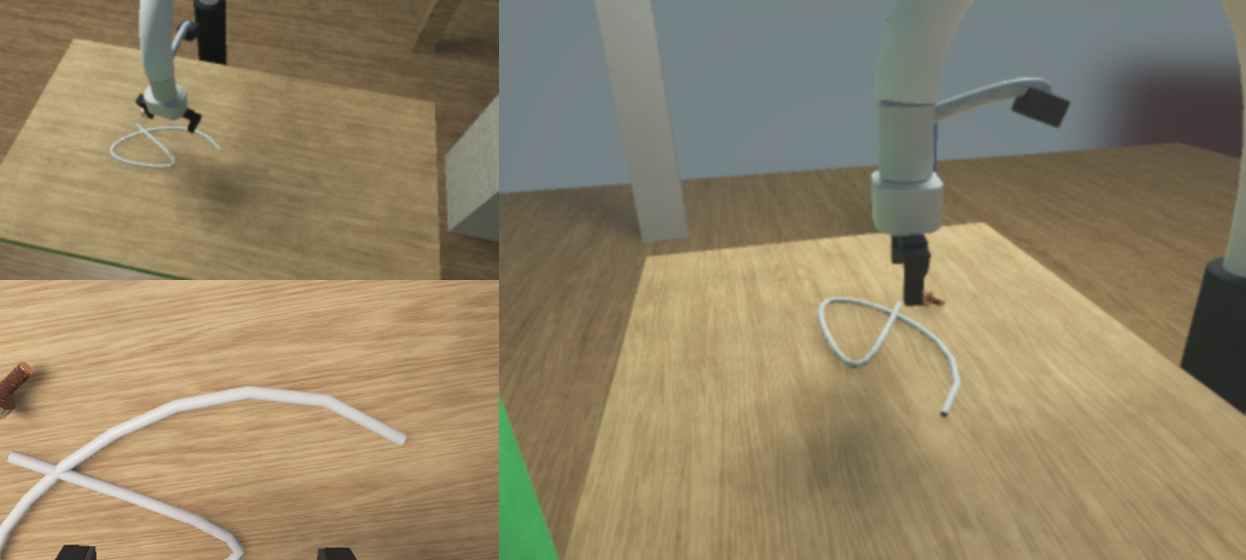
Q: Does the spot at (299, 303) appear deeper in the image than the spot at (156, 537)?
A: No.
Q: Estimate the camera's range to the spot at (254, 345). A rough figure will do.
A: Around 23 centimeters.
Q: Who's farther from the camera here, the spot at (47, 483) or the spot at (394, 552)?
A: The spot at (394, 552).
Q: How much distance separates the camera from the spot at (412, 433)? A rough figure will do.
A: Around 25 centimeters.
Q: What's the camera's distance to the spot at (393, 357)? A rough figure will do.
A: Around 23 centimeters.
